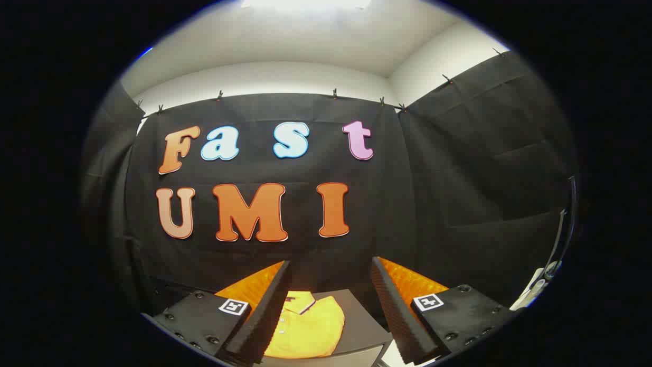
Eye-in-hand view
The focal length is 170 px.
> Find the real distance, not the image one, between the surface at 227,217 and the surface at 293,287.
0.526 m
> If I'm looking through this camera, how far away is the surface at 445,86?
0.683 m
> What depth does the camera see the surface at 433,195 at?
0.823 m
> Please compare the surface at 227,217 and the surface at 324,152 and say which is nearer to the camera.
The surface at 227,217
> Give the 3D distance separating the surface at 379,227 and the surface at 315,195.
0.396 m
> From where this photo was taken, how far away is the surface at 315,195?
0.851 m
